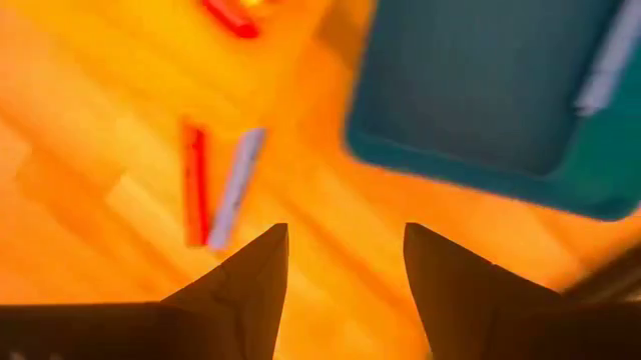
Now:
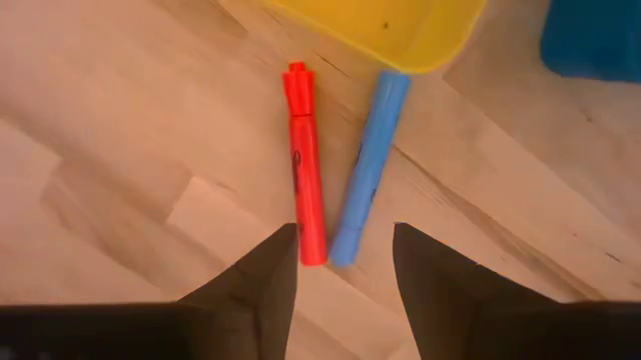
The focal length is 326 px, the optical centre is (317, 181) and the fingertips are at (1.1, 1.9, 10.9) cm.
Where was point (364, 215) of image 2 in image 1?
[229, 217]
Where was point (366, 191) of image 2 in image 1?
[231, 201]
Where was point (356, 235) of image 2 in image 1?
[226, 230]
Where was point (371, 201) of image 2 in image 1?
[235, 208]
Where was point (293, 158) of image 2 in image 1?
[186, 173]
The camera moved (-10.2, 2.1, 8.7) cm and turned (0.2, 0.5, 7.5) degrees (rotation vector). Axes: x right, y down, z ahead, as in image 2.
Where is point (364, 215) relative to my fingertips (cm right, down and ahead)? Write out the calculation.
In image 1: (229, 217)
Lens distortion: small
With the camera's turn undone = (229, 217) rotated by (-0.2, -0.5, -7.5) degrees = (231, 230)
Parallax in x = 231 - 364 = -133 px
Pixels from centre = 231 - 317 = -86 px
Depth = (focal length · move right - pixels from centre · move ahead) / parallax = (326 · (-10.2) - (-86) · 8.7) / (-133) = (-3325.2 - (-748.2)) / (-133) = -2577 / (-133) = 19.4 cm
Right of the camera = (x - centre x) · depth / focal length = (364 - 317) · 19.4 / 326 = 2.8 cm
Down from the camera = (y - centre y) · depth / focal length = (215 - 181) · 19.4 / 326 = 2.0 cm
Offset = (right, down, depth) - fingertips = (2.8, 2.0, 19.4) - (1.1, 1.9, 10.9) = (1.7, 0.1, 8.5) cm
If I closed now, would that point be between the fingertips? no
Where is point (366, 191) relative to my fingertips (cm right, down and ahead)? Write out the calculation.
In image 1: (231, 201)
Lens distortion: small
With the camera's turn undone = (231, 201) rotated by (-0.2, -0.5, -7.5) degrees = (231, 213)
Parallax in x = 231 - 366 = -135 px
Pixels from centre = 231 - 317 = -86 px
Depth = (focal length · move right - pixels from centre · move ahead) / parallax = (326 · (-10.2) - (-86) · 8.7) / (-135) = (-3325.2 - (-748.2)) / (-135) = -2577 / (-135) = 19.1 cm
Right of the camera = (x - centre x) · depth / focal length = (366 - 317) · 19.1 / 326 = 2.9 cm
Down from the camera = (y - centre y) · depth / focal length = (191 - 181) · 19.1 / 326 = 0.6 cm
Offset = (right, down, depth) - fingertips = (2.9, 0.6, 19.1) - (1.1, 1.9, 10.9) = (1.8, -1.3, 8.2) cm
If I closed now, would that point be between the fingertips? no
